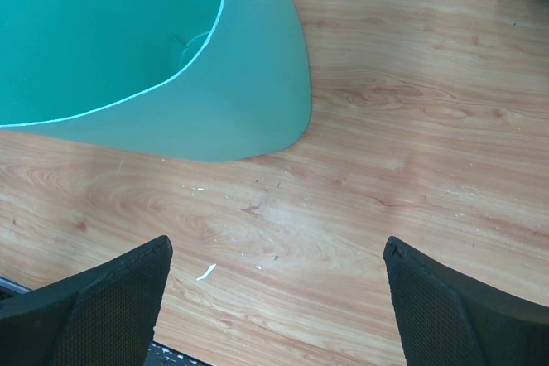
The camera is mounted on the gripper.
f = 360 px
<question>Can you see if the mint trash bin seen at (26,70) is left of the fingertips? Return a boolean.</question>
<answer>True</answer>
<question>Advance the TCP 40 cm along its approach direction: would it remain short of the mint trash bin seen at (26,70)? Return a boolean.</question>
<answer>False</answer>
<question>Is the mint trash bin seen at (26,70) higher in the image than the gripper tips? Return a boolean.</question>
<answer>True</answer>
